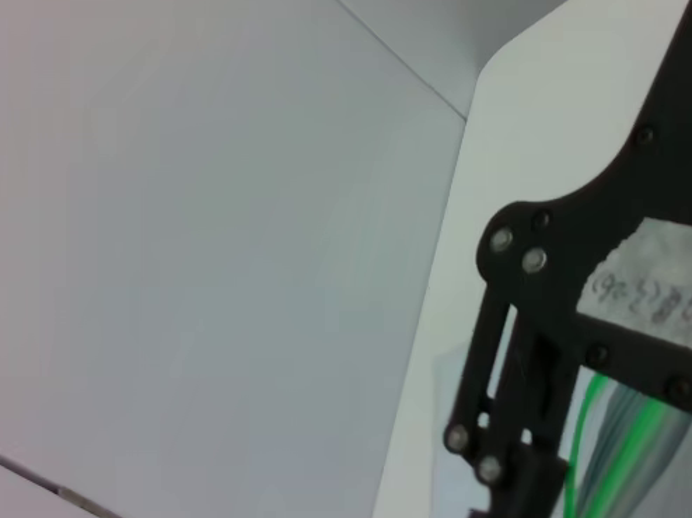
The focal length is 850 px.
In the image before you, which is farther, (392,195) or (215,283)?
(392,195)

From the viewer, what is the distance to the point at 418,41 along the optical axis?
658 mm

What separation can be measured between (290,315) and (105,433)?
0.131 metres

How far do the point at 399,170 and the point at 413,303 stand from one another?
0.098 meters

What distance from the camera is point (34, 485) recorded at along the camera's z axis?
0.354 metres

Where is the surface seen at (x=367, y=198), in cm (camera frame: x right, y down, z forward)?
(1.4, -4.0, 55.9)

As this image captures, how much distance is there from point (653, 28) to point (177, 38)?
280 millimetres

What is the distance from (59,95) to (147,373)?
14.5 centimetres

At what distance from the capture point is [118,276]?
0.413 meters

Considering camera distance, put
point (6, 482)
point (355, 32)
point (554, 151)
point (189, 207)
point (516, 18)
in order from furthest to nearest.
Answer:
point (516, 18) → point (355, 32) → point (554, 151) → point (189, 207) → point (6, 482)

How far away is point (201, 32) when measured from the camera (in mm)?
504

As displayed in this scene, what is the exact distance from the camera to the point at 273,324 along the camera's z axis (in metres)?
0.468

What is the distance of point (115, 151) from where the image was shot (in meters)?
0.435

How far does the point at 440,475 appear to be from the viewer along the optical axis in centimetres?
44.6

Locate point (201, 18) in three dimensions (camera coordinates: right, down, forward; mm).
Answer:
(-86, -142, 507)

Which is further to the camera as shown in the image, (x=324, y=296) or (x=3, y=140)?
(x=324, y=296)

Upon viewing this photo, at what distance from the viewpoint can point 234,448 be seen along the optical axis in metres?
0.425

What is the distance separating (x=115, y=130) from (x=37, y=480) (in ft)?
0.591

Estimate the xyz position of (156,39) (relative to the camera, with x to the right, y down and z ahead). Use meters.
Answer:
(-0.106, -0.123, 0.479)

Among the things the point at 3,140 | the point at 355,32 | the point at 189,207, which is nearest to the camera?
the point at 3,140

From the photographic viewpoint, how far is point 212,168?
18.71 inches

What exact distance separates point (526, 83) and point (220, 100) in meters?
0.240

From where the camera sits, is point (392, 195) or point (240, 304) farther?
point (392, 195)
